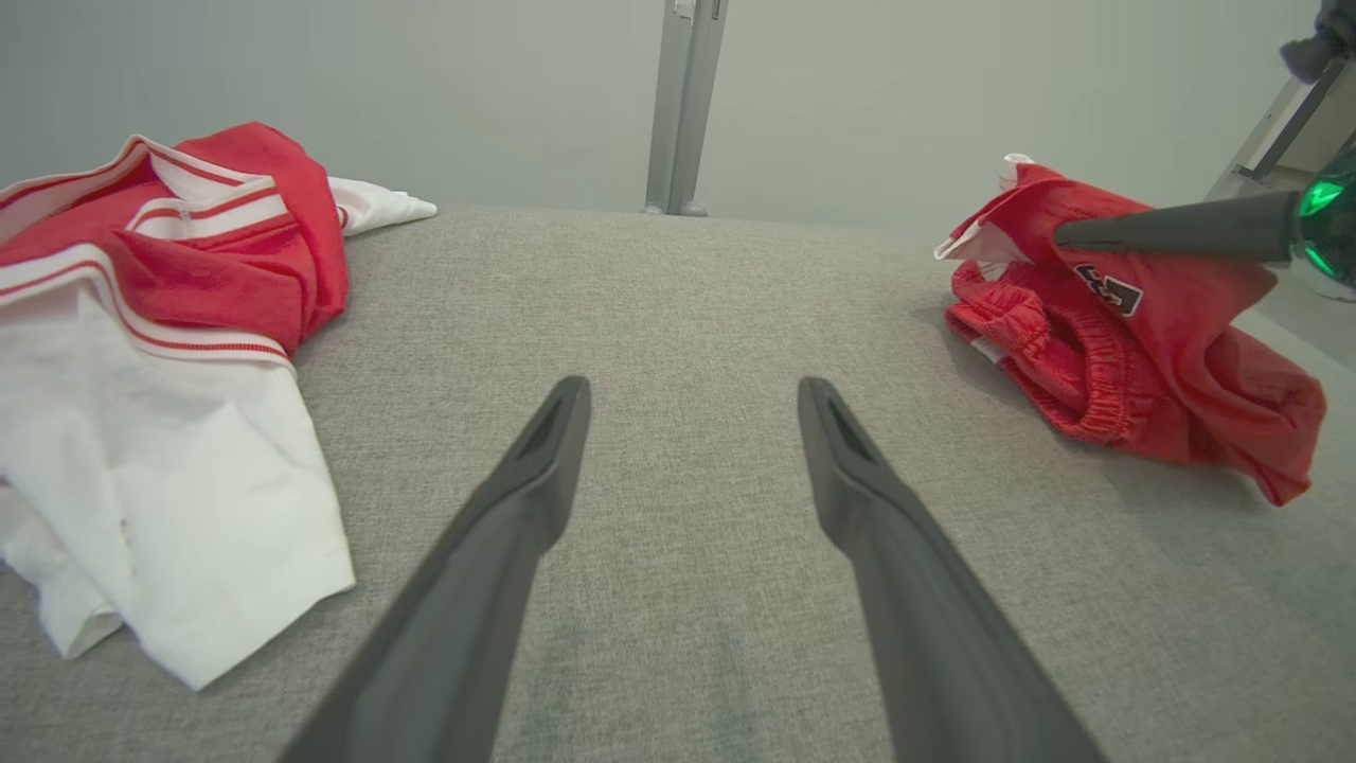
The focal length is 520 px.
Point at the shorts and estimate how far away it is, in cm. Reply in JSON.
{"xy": [1124, 360], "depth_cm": 22.6}
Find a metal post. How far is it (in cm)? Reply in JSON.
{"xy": [682, 107], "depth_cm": 65.1}
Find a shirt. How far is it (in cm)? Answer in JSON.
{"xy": [158, 351], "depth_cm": 16.4}
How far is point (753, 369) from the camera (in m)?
0.250
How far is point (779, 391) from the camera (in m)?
0.241
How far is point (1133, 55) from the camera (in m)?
0.708
